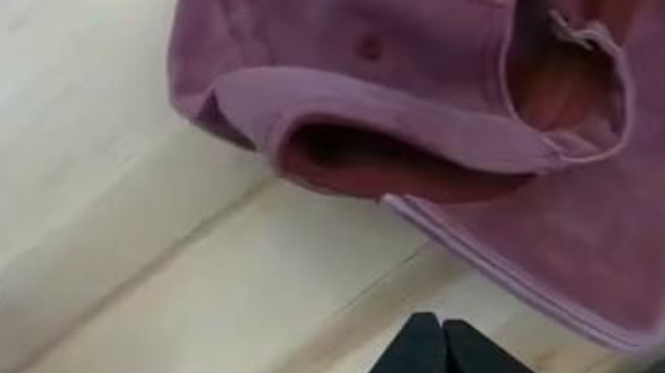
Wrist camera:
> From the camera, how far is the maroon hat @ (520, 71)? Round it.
20 cm.
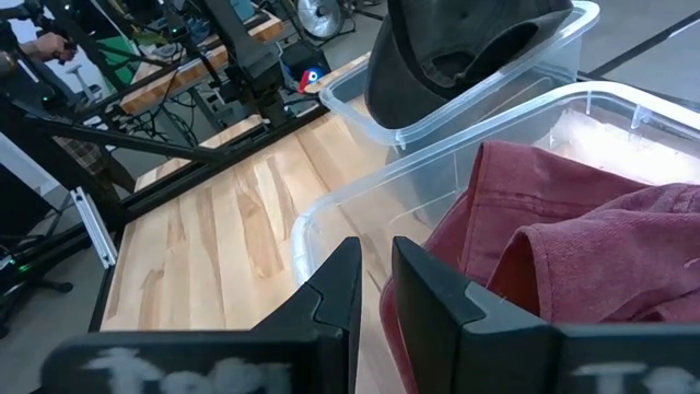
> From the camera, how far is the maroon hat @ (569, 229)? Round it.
14 cm.
